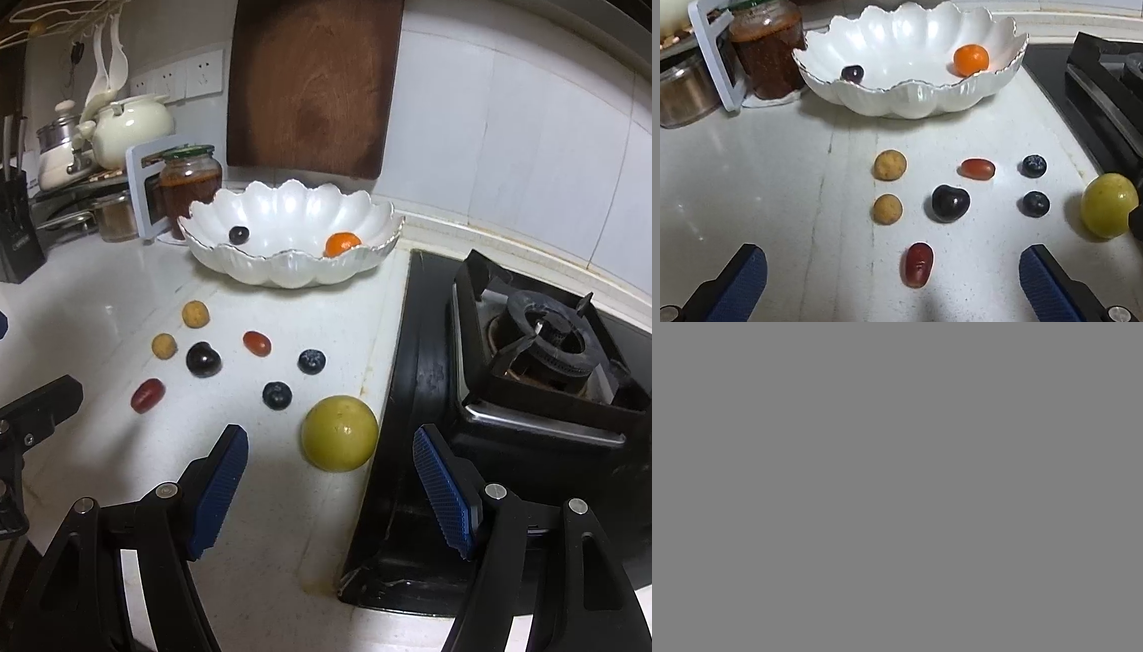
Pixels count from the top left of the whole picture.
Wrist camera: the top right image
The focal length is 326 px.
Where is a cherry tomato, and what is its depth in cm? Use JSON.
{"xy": [976, 168], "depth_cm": 27.0}
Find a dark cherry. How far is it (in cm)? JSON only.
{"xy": [949, 203], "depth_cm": 23.4}
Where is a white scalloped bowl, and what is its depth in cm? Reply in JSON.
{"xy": [912, 106], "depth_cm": 29.7}
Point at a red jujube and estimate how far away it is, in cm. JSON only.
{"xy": [918, 263], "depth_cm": 20.5}
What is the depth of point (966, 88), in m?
0.286
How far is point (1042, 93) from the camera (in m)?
0.370
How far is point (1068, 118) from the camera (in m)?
0.319
